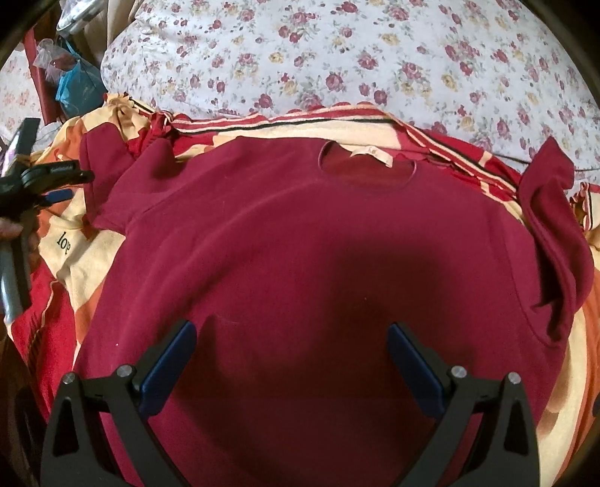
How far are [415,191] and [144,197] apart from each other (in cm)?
26.8

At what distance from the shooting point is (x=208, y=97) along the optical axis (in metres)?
0.32

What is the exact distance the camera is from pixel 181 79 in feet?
1.04

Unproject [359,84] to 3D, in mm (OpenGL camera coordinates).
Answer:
(96, 236, -241)

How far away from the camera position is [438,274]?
13.4 cm

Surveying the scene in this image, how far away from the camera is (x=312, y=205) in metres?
0.18

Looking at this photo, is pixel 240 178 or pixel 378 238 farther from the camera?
pixel 240 178

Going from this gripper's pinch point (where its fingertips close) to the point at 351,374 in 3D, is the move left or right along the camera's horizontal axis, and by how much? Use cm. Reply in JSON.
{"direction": "right", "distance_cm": 3.2}

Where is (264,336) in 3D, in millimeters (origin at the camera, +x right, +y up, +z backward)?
(-14, -45, -122)

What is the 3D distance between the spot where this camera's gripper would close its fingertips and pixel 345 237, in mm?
69

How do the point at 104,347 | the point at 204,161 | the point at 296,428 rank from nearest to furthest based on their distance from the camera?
the point at 296,428
the point at 104,347
the point at 204,161

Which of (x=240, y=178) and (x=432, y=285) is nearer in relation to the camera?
(x=432, y=285)

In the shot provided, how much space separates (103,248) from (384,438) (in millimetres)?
294

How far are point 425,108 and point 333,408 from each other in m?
0.34

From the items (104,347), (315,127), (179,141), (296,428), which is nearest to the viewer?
(296,428)

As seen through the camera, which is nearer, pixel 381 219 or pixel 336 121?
pixel 381 219

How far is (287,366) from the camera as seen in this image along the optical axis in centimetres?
11.1

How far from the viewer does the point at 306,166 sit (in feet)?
0.73

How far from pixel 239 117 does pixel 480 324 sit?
409mm

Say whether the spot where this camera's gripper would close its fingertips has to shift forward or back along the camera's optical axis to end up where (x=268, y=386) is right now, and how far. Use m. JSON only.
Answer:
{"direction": "back", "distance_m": 0.024}

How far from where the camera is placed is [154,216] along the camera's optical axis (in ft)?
0.59

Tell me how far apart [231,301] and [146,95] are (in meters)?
0.54

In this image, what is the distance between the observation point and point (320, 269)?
0.14 meters

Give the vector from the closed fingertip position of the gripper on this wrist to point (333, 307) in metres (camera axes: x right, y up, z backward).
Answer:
(0.024, 0.006, -0.001)

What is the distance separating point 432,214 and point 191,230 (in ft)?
0.65

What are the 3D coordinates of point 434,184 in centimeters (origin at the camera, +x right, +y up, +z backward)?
(14.6, 7.2, -19.1)

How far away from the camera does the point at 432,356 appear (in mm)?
76
